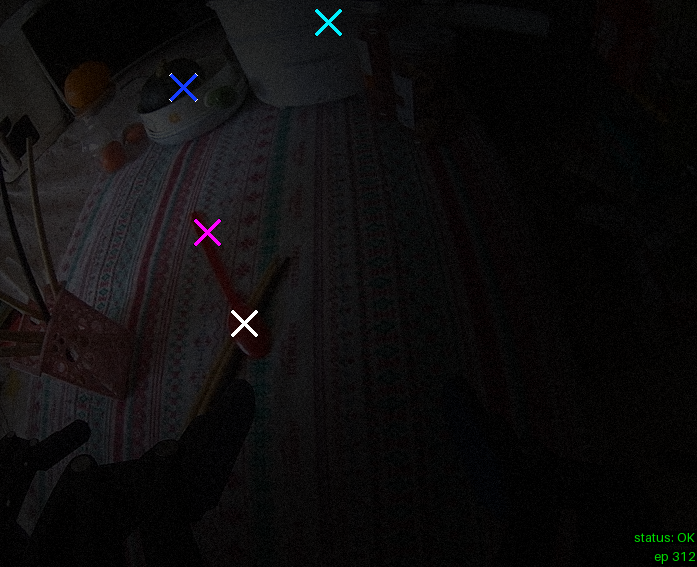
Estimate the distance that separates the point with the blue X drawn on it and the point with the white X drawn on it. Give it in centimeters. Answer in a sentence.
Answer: Between the point with the blue X drawn on it and the point with the white X drawn on it, the distance is 34.8 cm.
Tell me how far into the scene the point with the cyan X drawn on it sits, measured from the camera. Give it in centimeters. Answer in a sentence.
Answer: From the lens, the point with the cyan X drawn on it is about 24.8 cm away.
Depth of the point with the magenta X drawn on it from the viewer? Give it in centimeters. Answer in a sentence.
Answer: The range from the camera to the point with the magenta X drawn on it is 30.0 cm.
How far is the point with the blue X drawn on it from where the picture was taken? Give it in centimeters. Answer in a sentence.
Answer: The camera's distance to the point with the blue X drawn on it comes out to 32.9 cm.
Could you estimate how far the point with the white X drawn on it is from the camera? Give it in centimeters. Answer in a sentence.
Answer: The distance between the lens and the point with the white X drawn on it is 23.5 cm.
